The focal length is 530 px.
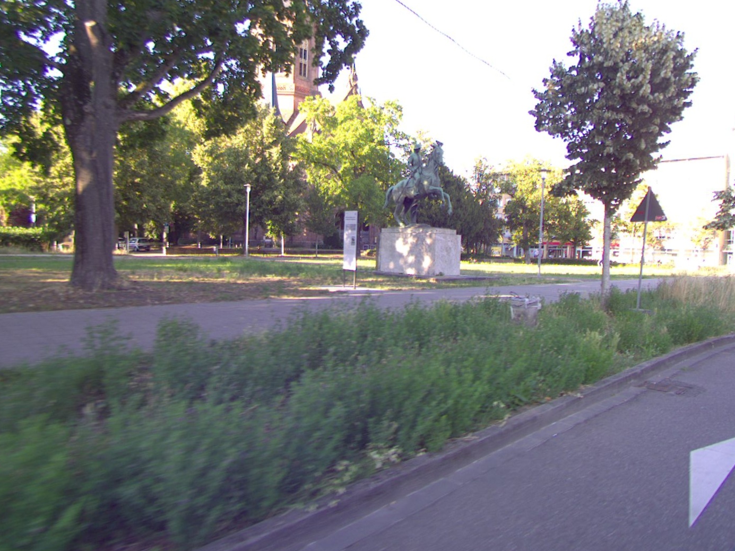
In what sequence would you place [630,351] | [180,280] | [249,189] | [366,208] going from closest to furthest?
1. [630,351]
2. [180,280]
3. [249,189]
4. [366,208]

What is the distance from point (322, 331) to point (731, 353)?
669cm

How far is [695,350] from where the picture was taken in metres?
8.54

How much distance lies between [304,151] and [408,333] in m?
44.4

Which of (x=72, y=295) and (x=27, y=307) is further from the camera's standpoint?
(x=72, y=295)

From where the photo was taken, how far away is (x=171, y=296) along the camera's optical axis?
10.1 metres

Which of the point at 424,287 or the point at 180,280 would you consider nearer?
the point at 180,280

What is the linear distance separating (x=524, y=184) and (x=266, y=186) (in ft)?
135

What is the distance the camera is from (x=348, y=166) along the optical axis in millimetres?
52574

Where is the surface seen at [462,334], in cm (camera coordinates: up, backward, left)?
(-76, -718, -128)

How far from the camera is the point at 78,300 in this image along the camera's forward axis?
9.08 m

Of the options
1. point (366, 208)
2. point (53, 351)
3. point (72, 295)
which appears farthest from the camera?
point (366, 208)

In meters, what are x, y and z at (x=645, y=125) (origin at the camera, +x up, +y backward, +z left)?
(2.76, -10.12, -5.31)

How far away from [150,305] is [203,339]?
11.8ft

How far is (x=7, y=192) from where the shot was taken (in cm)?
5587

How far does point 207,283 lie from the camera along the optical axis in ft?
42.5

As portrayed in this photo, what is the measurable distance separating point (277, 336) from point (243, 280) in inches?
305

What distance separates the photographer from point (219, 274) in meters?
15.8

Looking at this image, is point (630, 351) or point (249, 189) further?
point (249, 189)

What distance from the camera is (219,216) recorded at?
40626 mm

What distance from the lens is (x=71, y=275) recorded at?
33.0ft

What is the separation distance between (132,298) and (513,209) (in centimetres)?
6759

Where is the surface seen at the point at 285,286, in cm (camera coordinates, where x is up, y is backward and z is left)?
(-25, -1336, 209)
